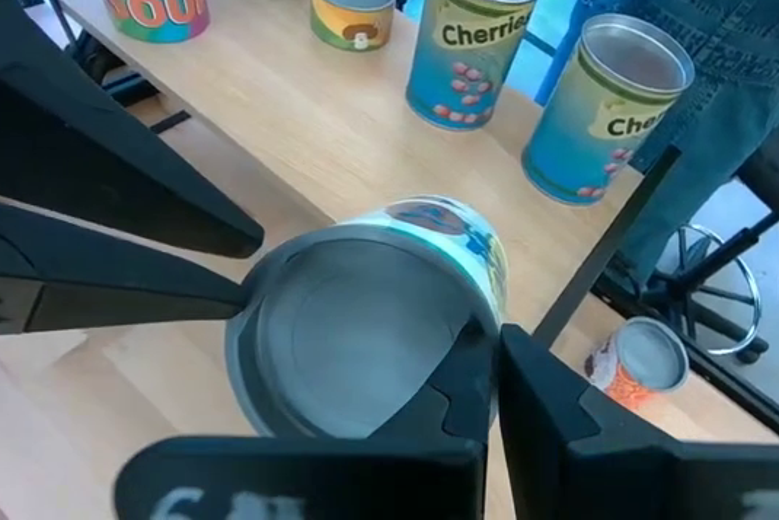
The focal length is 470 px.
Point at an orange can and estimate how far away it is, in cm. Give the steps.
Position in the image: (637, 367)
Edges: (612, 336), (663, 392)
Apparent size = sqrt((663 - 612)^2 + (392 - 336)^2) = 76 px
True size: about 5.7 cm
Distance from the camera = focal length * true size / apparent size = 470 * 5.7 / 76 = 35.2 cm
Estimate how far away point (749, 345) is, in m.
1.36
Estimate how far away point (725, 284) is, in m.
1.45
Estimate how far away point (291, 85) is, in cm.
32.8
